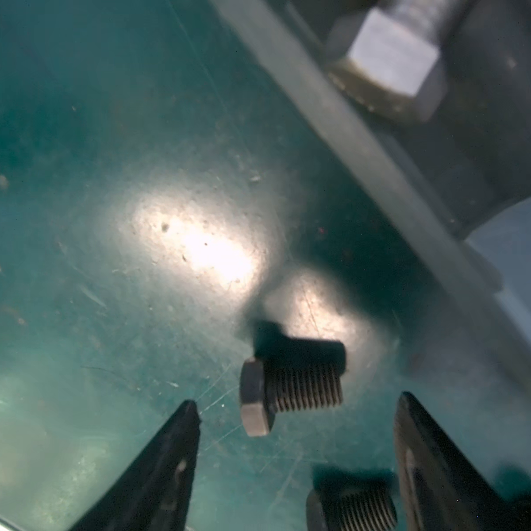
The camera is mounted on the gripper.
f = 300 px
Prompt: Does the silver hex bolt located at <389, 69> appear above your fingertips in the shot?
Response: Yes.

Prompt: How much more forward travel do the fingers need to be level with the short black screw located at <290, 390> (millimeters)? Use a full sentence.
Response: Along the tool axis, the short black screw located at <290, 390> sits beyond the tool tip by 9mm.

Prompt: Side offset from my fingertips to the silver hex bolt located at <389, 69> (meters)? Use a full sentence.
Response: To be in line with the silver hex bolt located at <389, 69>, the fingertips should slide 0.019m right.

